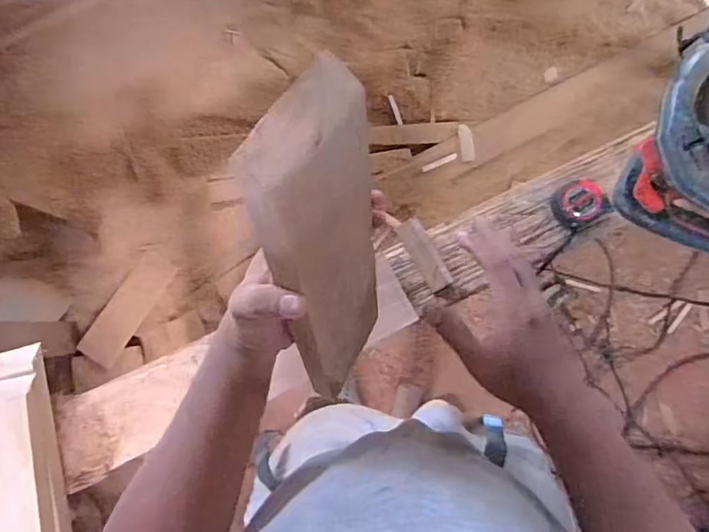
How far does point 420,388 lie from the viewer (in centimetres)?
149.3

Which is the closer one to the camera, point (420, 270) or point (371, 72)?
point (420, 270)

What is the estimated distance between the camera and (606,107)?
168.2cm

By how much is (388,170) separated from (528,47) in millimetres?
584

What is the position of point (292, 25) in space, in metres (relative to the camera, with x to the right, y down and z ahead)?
(-0.210, -0.806, 1.619)

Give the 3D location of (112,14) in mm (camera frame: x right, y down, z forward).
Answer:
(-838, -874, 1632)

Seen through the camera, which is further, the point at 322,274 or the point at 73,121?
the point at 73,121

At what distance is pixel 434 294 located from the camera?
0.783 m

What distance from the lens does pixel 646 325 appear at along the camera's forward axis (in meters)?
1.584

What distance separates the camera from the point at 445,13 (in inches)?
61.95

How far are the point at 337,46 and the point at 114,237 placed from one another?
37.13 inches

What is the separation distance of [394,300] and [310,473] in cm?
31.2

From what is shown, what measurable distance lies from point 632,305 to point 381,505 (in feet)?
4.728

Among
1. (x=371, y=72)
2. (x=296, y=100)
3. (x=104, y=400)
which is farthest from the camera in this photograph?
(x=371, y=72)

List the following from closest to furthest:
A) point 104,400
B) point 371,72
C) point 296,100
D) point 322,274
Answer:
point 296,100 → point 322,274 → point 104,400 → point 371,72

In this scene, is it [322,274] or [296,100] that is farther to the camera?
[322,274]

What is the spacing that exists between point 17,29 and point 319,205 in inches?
70.08

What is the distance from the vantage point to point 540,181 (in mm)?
804

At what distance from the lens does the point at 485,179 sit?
1610 mm

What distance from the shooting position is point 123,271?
5.109ft

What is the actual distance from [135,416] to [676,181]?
2.577 feet

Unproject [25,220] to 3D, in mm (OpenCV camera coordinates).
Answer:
(-1008, -141, 1474)

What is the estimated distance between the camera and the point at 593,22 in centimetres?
163.3
